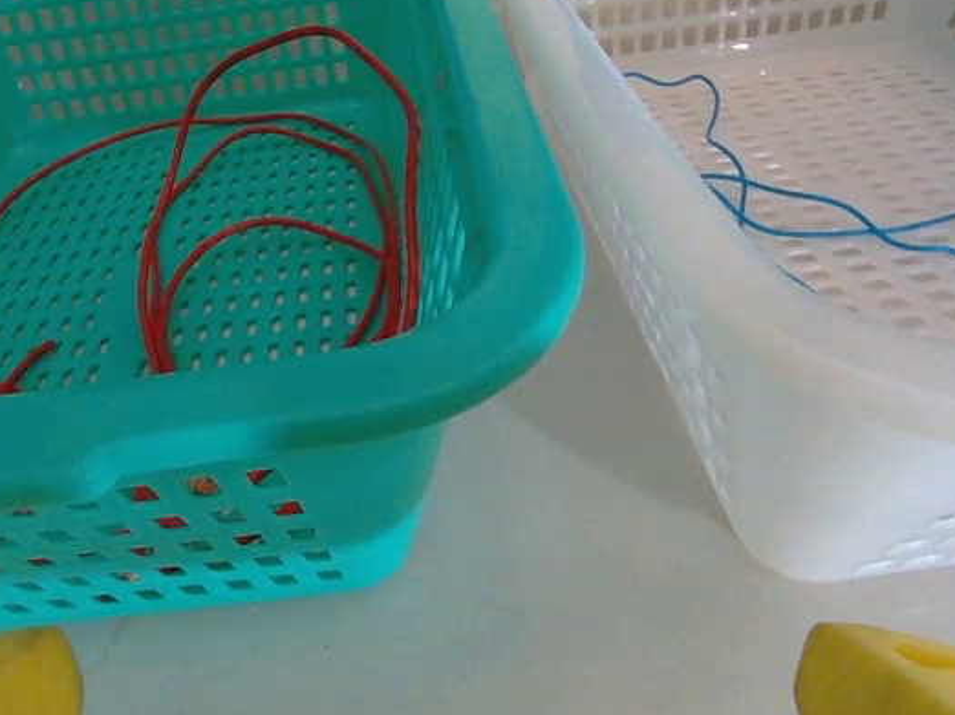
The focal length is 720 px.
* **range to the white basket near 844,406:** 8cm
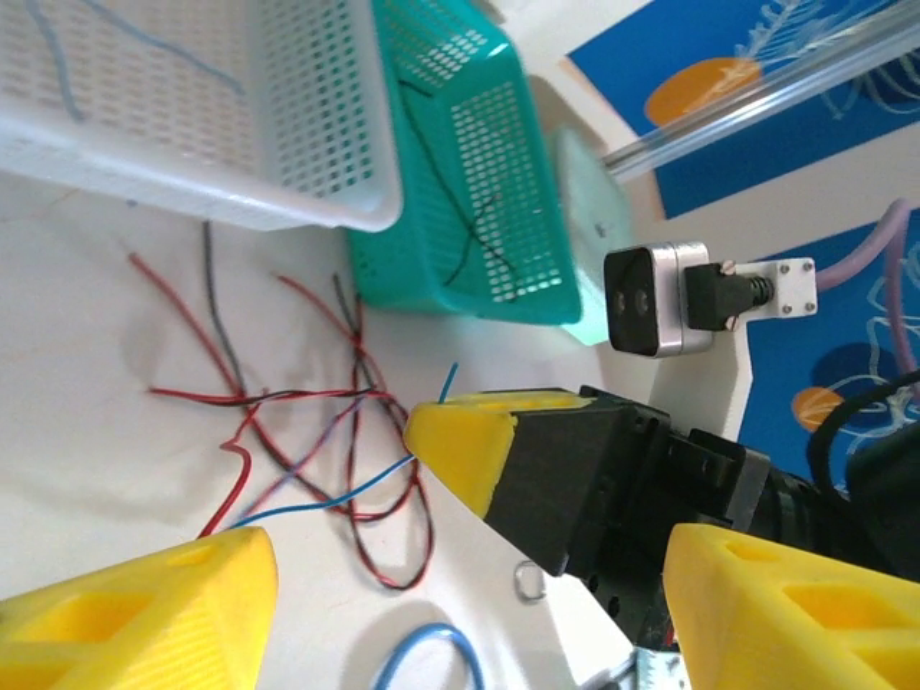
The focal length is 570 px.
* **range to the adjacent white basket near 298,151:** 43cm
